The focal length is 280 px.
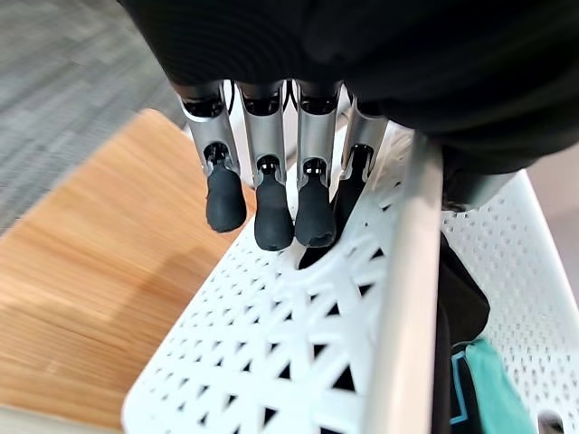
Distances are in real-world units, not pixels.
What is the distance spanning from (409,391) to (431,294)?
0.02 meters

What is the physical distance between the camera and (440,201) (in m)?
0.08

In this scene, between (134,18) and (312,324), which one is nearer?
(134,18)

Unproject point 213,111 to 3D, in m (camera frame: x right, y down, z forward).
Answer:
(-0.030, -0.045, 0.104)

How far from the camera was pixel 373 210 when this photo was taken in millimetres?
111

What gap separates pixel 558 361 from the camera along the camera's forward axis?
0.26m

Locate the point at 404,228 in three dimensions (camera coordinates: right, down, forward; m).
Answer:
(0.030, -0.001, 0.077)

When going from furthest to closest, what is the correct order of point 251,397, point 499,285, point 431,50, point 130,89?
point 130,89 > point 499,285 > point 251,397 > point 431,50

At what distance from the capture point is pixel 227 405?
10.4 centimetres

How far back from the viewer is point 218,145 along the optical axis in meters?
0.11

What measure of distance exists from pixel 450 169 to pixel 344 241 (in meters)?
0.04

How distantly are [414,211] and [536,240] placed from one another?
0.18m

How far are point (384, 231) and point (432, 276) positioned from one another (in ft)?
0.10

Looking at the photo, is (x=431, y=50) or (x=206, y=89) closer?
(x=431, y=50)

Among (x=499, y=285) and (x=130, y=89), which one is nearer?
(x=499, y=285)

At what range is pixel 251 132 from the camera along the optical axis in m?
0.12

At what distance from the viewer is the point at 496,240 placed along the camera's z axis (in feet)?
0.71

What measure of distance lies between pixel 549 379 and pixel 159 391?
0.34 meters

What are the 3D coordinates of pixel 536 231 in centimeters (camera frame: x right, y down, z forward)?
(16.9, -0.1, 19.7)

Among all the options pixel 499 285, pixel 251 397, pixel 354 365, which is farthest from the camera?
pixel 499 285

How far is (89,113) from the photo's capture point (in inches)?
32.56

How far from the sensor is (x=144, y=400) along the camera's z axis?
16.8 centimetres

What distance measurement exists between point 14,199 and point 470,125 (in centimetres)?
81.9
